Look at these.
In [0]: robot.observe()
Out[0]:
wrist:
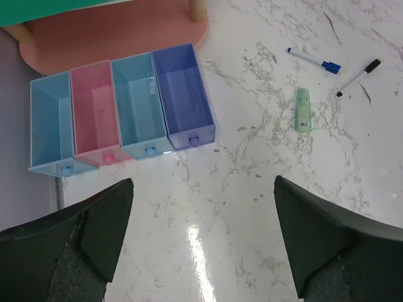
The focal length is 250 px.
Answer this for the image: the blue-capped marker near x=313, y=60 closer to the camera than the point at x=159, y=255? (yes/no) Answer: No.
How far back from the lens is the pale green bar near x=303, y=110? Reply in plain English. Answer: From the look of it, the pale green bar near x=303, y=110 is 44.1 centimeters from the camera.
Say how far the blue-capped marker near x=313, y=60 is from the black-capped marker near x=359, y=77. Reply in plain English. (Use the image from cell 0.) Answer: In the real scene, the blue-capped marker near x=313, y=60 and the black-capped marker near x=359, y=77 are separated by 8.8 centimeters, point to point.
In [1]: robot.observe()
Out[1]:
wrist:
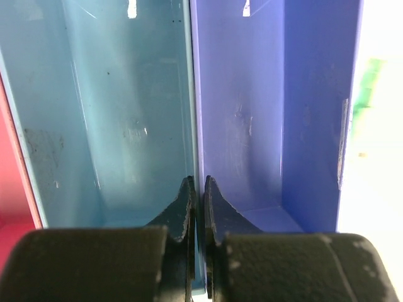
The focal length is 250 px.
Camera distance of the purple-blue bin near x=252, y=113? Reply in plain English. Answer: The camera depth at the purple-blue bin near x=252, y=113 is 19.1 centimeters.
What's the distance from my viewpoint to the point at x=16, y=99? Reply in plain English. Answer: The camera sees the point at x=16, y=99 at a depth of 11.5 centimeters.
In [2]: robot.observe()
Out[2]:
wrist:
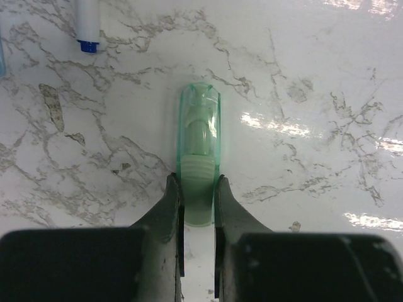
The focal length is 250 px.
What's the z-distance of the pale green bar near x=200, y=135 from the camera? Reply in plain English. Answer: The camera is separated from the pale green bar near x=200, y=135 by 13.0 centimeters.
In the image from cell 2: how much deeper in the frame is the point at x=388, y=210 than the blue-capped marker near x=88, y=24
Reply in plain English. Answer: The point at x=388, y=210 sits deeper in the scene than the blue-capped marker near x=88, y=24, by 4.8 centimeters.
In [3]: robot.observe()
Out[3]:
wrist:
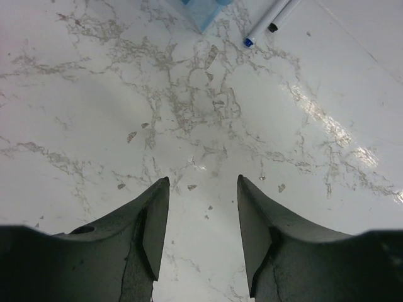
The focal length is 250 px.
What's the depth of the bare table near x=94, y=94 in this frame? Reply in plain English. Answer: The distance from the camera to the bare table near x=94, y=94 is 28.3 centimeters.
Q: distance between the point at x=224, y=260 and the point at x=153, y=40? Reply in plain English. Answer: Taking depth into account, the point at x=224, y=260 and the point at x=153, y=40 are 27.0 centimeters apart.
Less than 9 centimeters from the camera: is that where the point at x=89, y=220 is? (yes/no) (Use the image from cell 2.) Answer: No.
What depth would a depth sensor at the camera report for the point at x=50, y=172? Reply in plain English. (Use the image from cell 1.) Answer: The estimated depth of the point at x=50, y=172 from the camera is 13.5 centimeters.
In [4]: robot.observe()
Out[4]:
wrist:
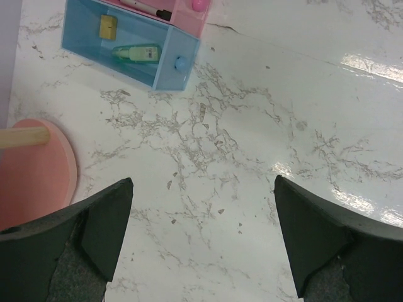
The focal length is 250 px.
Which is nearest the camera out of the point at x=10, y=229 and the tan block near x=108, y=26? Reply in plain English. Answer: Of the point at x=10, y=229 and the tan block near x=108, y=26, the lower depth value goes to the point at x=10, y=229.
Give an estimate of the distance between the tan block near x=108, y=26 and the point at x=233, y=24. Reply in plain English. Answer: As the crow flies, the tan block near x=108, y=26 to the point at x=233, y=24 is 18.9 centimeters.
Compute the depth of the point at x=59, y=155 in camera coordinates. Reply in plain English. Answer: Along the camera's viewing axis, the point at x=59, y=155 is 43.3 centimeters out.
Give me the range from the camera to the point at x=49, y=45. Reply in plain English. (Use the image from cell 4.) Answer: The estimated depth of the point at x=49, y=45 from the camera is 44.0 centimeters.
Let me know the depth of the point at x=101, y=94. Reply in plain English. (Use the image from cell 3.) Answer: The z-distance from the camera to the point at x=101, y=94 is 28.3 centimeters.
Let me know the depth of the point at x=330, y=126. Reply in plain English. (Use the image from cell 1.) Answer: The distance from the camera to the point at x=330, y=126 is 15.1 centimeters.
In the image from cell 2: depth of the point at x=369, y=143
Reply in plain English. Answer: Along the camera's viewing axis, the point at x=369, y=143 is 14.3 centimeters out.
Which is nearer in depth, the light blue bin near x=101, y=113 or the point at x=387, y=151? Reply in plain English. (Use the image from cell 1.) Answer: The light blue bin near x=101, y=113 and the point at x=387, y=151 differ in depth, and the closer of them is the light blue bin near x=101, y=113.
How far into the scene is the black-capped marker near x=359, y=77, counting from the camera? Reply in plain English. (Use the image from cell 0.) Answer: The range from the camera to the black-capped marker near x=359, y=77 is 45.9 centimeters.
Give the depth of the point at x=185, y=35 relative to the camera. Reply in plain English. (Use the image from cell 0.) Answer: Relative to the camera, the point at x=185, y=35 sits at a depth of 48.7 centimeters.
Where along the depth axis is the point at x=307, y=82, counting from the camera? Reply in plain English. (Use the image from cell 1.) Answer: The point at x=307, y=82 is at a depth of 16.4 centimeters.
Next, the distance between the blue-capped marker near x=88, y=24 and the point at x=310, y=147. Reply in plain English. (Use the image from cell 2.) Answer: Between the blue-capped marker near x=88, y=24 and the point at x=310, y=147, the distance is 13.2 centimeters.
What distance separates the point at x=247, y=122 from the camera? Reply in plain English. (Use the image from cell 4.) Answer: The z-distance from the camera to the point at x=247, y=122 is 33.3 centimeters.
